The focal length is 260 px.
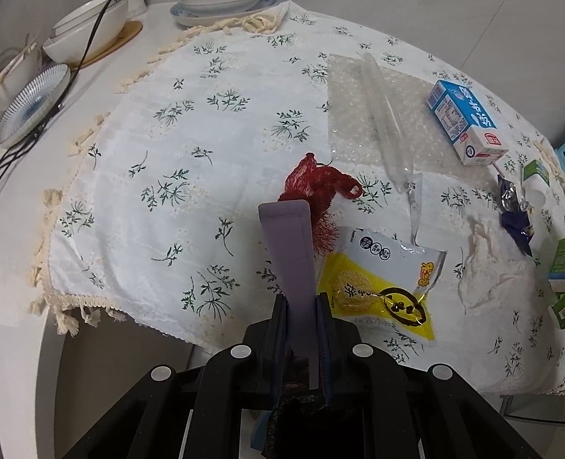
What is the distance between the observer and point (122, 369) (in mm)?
343

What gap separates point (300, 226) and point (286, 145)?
4.93 inches

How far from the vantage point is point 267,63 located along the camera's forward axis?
28.3cm

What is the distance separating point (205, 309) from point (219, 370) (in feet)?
0.37

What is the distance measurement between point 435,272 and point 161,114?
30.6 centimetres

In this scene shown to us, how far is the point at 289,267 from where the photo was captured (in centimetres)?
12.7

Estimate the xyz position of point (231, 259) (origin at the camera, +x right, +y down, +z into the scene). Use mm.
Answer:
(-38, 22, 188)

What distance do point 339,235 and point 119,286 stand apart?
7.08 inches

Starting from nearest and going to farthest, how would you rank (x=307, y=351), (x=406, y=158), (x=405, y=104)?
(x=307, y=351), (x=406, y=158), (x=405, y=104)

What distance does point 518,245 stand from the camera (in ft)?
0.71

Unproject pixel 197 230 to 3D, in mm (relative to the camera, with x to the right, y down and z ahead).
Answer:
(-66, 0, 194)

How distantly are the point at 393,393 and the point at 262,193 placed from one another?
0.586 ft

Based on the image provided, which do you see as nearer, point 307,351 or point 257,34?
point 307,351

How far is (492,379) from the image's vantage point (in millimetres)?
158

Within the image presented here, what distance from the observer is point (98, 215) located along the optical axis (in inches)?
7.42

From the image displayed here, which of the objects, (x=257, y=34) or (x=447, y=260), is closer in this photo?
(x=447, y=260)

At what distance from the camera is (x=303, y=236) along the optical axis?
131 mm

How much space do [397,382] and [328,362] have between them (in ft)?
0.08

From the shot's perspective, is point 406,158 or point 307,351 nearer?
point 307,351

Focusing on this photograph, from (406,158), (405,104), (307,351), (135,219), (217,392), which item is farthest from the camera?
(405,104)

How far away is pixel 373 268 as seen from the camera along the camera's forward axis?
192mm

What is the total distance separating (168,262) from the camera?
0.18 m

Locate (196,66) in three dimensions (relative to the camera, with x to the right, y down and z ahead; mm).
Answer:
(-113, -209, 271)
